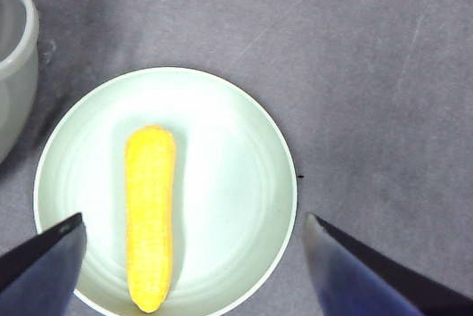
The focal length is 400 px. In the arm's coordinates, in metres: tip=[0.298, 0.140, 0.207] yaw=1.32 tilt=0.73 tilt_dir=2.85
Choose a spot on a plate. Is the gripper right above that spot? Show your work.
Plate: at (242, 190)
Going straight down, the gripper lands at: (182, 266)
Error right in the image ≈ 0.048 m
Error up in the image ≈ 0.060 m
Image right, in the arm's axes = (cos(yaw), sin(yaw)) = (cos(1.32), sin(1.32)) = (0.248, 0.969)
Image up, in the arm's axes = (-sin(yaw), cos(yaw)) = (-0.969, 0.248)
Move = error right · image right + error up · image up = 0.048 · (0.248, 0.969) + 0.060 · (-0.969, 0.248) = (-0.046, 0.061) m
New position = tip + move = (0.298, 0.140) + (-0.046, 0.061) = (0.252, 0.201) m
Length of the move = √((-0.046)² + 0.061²) = 0.076 m
Lined up (within 0.02 m)? 0.076 ≥ 0.02, so no
